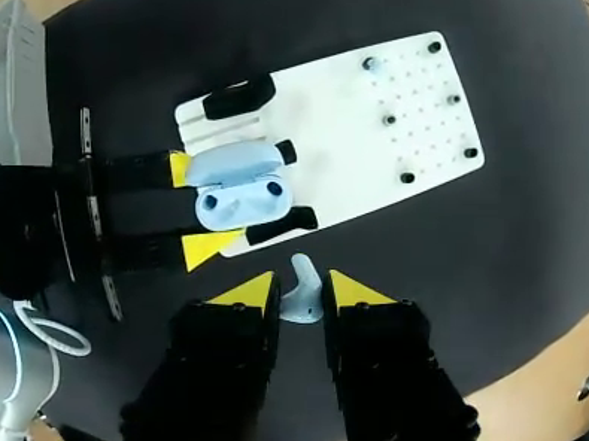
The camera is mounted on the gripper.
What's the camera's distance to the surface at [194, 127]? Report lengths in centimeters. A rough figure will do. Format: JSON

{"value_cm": 29}

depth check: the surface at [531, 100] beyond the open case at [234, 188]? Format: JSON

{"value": true}

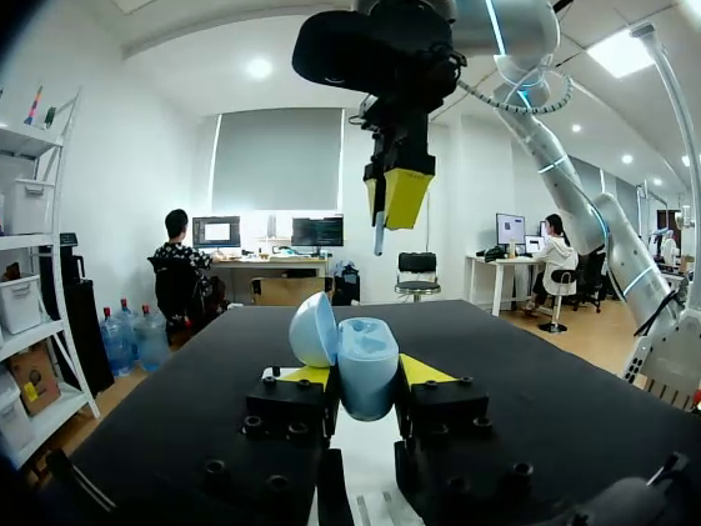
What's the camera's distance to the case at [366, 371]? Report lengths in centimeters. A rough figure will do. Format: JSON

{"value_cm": 10}

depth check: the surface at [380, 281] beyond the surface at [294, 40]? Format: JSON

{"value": true}

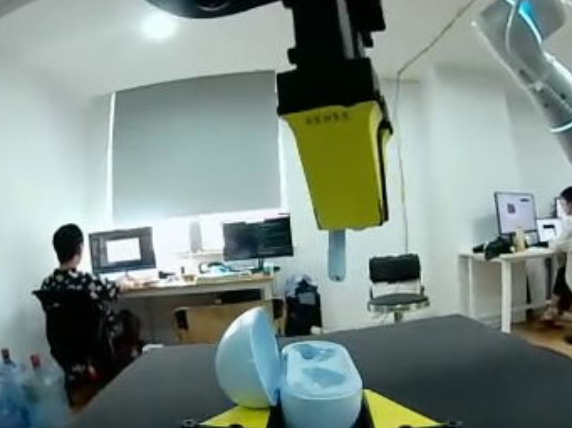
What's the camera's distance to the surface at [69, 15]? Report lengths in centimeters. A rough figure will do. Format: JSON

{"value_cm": 173}

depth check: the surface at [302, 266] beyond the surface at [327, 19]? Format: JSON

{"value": true}

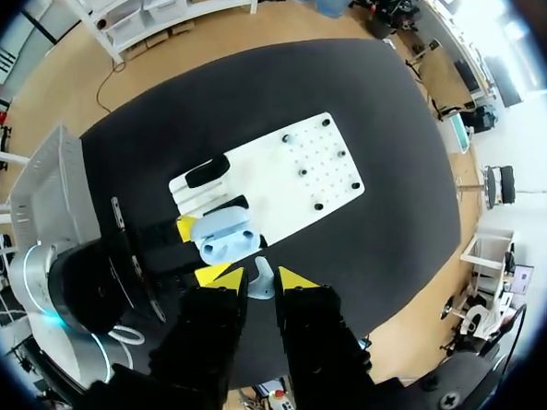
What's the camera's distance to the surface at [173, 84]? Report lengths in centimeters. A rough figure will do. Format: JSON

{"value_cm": 27}

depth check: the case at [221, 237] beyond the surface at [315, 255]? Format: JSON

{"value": false}

